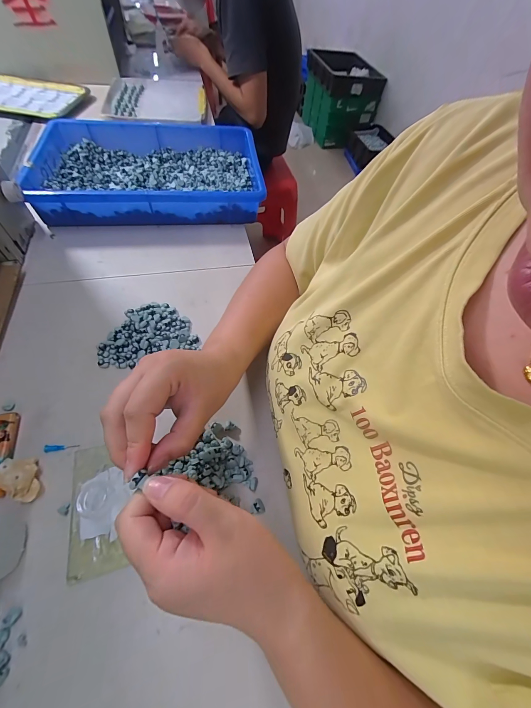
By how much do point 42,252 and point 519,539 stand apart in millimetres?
596

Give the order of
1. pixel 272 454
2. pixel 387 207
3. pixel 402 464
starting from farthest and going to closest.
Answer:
pixel 272 454, pixel 387 207, pixel 402 464

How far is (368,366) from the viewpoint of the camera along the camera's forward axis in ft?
0.660

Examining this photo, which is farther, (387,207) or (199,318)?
(199,318)

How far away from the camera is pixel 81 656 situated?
9.04 inches

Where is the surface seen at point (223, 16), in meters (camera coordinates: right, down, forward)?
(-0.105, -0.845, 0.697)

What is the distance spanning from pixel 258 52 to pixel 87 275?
84.5 centimetres

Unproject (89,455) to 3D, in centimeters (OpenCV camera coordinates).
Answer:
(-17.4, 10.0, 29.8)

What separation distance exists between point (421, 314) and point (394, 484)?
104 millimetres

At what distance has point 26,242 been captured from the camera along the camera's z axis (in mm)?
442

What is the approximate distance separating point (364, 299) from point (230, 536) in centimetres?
17.5

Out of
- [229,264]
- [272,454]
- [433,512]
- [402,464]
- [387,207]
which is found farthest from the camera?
[229,264]

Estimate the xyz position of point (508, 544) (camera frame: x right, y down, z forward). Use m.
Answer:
(0.110, 0.086, 0.133)

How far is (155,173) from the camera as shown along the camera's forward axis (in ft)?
1.818

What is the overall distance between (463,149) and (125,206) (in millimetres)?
458

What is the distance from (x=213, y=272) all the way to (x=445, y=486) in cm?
39.5

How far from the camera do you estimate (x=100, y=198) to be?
43.4 centimetres

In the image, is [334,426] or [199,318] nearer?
[334,426]

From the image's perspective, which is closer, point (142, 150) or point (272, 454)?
point (272, 454)

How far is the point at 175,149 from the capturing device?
22.93 inches

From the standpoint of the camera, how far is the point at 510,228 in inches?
5.88

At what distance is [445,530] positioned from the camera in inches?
5.98

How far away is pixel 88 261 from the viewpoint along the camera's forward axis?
44.0 cm
